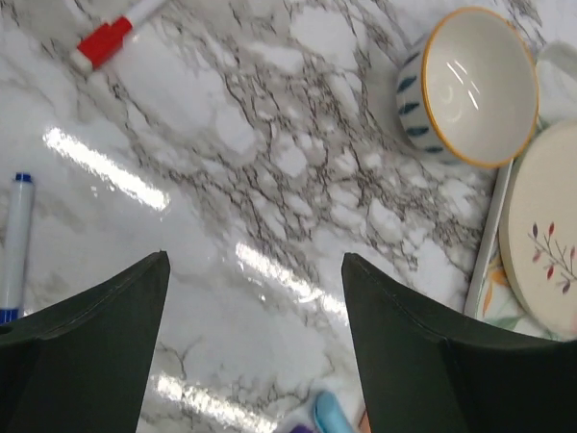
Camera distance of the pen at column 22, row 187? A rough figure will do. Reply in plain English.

Along the camera's viewing axis, the pen at column 22, row 187 is 20 cm out.

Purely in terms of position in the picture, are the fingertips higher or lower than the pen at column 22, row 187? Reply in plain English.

The fingertips are lower in the picture.

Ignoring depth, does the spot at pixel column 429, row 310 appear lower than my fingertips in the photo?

Yes.

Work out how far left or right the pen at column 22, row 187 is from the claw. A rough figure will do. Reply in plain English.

The arm's lateral step to align the jaws with the pen at column 22, row 187 is 13 cm to the left.

